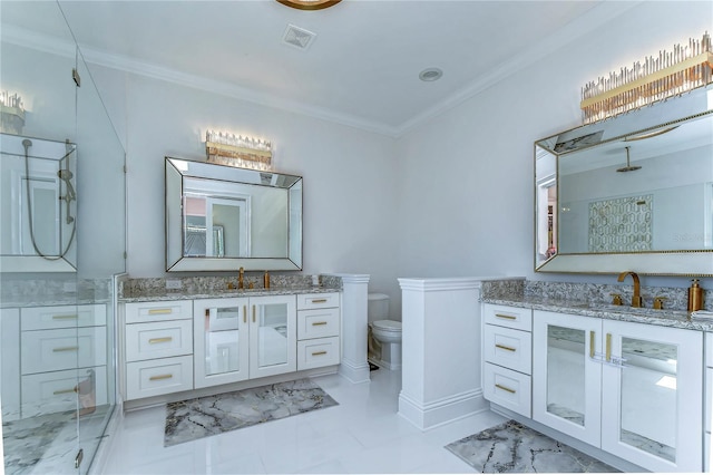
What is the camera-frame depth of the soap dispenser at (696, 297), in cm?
174.3
